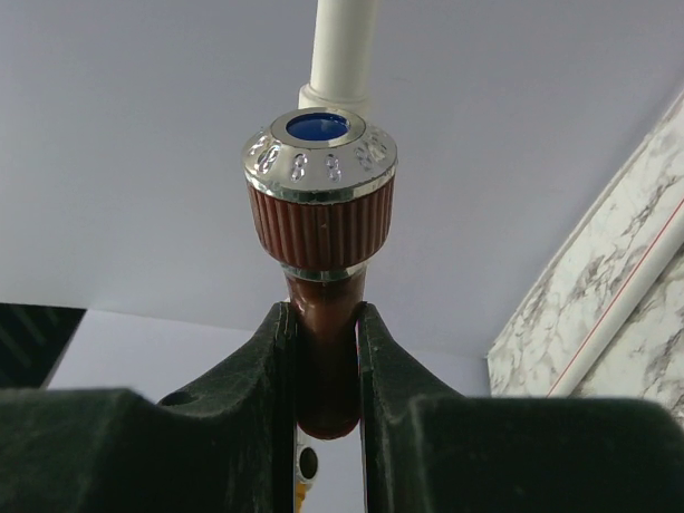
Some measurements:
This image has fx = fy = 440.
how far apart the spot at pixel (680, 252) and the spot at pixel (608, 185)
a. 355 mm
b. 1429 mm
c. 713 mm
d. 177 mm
d. 177 mm
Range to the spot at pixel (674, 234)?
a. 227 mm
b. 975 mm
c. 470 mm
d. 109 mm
c. 470 mm
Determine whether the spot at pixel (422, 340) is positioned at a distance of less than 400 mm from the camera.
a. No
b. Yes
a. No
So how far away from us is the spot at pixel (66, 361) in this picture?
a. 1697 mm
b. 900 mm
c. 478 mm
b. 900 mm
